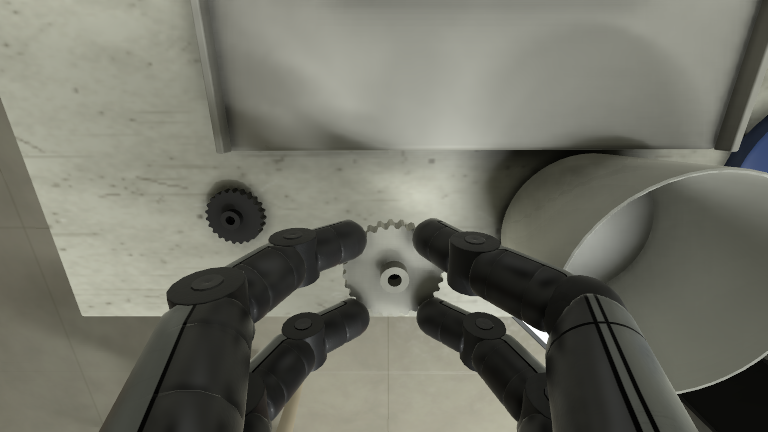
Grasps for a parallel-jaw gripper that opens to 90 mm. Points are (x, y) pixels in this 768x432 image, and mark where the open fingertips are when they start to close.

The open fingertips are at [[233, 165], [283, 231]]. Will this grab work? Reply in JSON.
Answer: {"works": false, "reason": "slips"}

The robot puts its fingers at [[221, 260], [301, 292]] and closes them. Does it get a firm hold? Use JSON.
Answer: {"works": false, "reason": "misses"}

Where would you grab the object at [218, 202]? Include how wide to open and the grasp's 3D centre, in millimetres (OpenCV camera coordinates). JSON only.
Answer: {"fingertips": [[205, 178], [267, 249]], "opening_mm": 58, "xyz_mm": [-94, 0, 202]}

